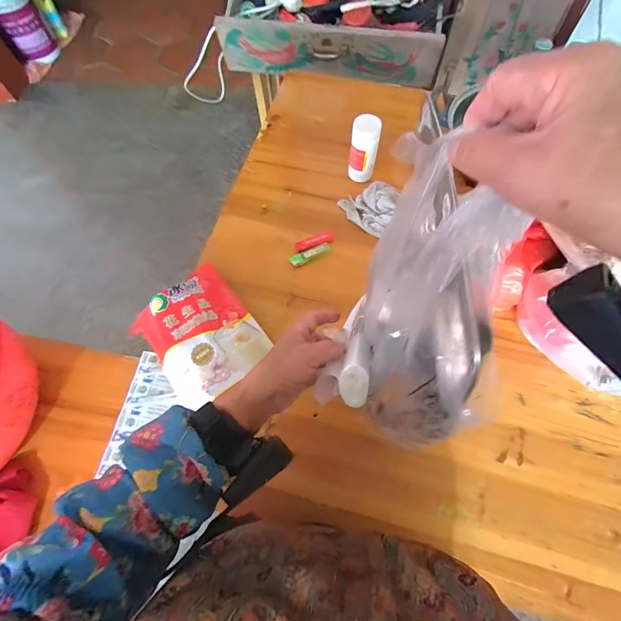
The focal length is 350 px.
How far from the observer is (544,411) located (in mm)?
540

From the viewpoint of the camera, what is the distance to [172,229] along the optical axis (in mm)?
1621

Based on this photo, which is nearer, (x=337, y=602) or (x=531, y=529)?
(x=337, y=602)

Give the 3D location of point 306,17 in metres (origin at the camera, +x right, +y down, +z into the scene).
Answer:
(-0.009, -0.758, 0.893)

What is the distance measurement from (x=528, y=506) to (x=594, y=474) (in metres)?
0.114

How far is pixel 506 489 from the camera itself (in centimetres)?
49.4

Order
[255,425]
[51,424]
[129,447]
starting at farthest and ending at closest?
1. [51,424]
2. [255,425]
3. [129,447]

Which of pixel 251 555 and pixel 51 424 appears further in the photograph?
pixel 51 424

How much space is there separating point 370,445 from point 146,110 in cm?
220.4

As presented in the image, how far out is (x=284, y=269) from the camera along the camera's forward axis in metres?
0.617

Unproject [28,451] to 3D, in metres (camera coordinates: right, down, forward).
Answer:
(-0.407, 0.204, 0.499)

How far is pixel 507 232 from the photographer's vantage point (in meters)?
0.206

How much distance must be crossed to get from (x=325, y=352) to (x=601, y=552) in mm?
487

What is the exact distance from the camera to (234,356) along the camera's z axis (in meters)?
0.511

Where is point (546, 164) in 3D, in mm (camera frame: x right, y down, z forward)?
(102, -63, 149)

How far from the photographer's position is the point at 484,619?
230 millimetres

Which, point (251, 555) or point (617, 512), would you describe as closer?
point (251, 555)

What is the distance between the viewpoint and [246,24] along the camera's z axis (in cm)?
85.7

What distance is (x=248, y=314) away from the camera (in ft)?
1.867

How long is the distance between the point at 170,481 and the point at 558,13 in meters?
1.367

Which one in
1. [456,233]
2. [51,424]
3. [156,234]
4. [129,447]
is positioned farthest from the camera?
[156,234]

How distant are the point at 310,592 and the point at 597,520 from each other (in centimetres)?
50.2

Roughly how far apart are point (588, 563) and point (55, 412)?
799 millimetres
